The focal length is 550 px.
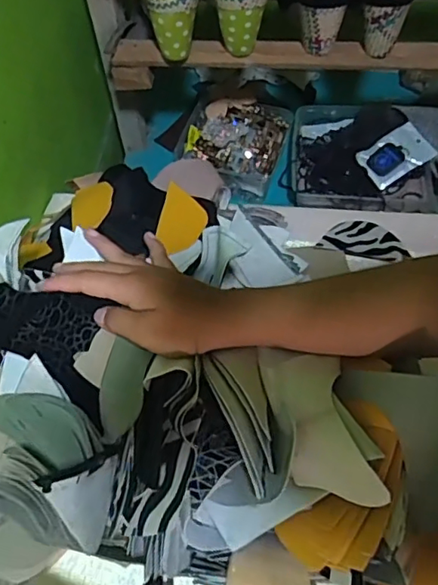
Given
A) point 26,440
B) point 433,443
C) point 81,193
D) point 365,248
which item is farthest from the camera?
point 365,248

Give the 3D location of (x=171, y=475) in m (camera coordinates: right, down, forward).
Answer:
(-0.033, 0.119, 0.382)

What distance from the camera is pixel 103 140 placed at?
895 mm

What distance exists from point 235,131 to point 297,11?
8.79 inches

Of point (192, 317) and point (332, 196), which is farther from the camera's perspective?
point (332, 196)

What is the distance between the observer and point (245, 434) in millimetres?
385

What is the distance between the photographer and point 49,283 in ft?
1.35

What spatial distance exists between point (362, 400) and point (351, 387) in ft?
0.04

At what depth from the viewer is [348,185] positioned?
80.0cm

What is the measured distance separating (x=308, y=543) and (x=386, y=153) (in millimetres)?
591

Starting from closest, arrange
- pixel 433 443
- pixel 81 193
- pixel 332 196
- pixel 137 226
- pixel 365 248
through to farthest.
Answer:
pixel 433 443, pixel 137 226, pixel 81 193, pixel 365 248, pixel 332 196

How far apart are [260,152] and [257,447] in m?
0.58

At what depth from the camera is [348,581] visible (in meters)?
0.37

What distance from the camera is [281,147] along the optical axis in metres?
0.86

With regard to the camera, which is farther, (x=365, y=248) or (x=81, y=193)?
(x=365, y=248)

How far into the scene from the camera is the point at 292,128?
87.3 cm

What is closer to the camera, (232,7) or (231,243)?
(231,243)

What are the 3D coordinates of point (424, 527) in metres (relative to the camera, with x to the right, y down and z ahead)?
(0.135, 0.153, 0.392)

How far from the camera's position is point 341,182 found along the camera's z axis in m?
0.81

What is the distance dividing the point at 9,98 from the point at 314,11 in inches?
14.13

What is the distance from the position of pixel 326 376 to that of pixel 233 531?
0.409ft

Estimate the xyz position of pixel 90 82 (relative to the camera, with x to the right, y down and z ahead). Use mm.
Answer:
(-201, -332, 821)

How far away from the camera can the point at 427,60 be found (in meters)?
0.66
